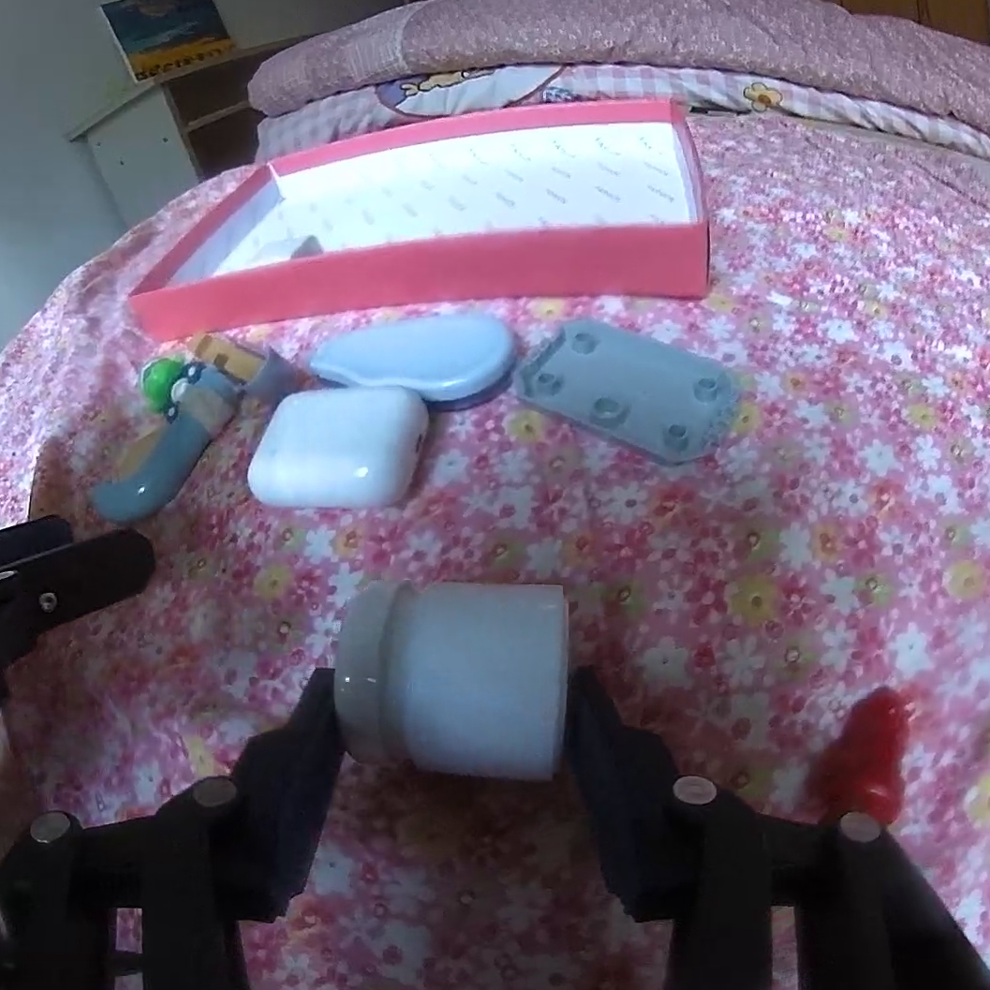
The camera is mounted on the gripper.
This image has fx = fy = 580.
Query: What's the as-the-crow-flies distance from the small white cylindrical jar near (458, 682) to the tray near (420, 283) in cm?
Result: 17.2 cm
Query: The small white cylindrical jar near (458, 682): how wide in cm?
Result: 4.2 cm
Query: The tray near (420, 283) or the small white cylindrical jar near (458, 682): which one is nearer the camera?
Result: the small white cylindrical jar
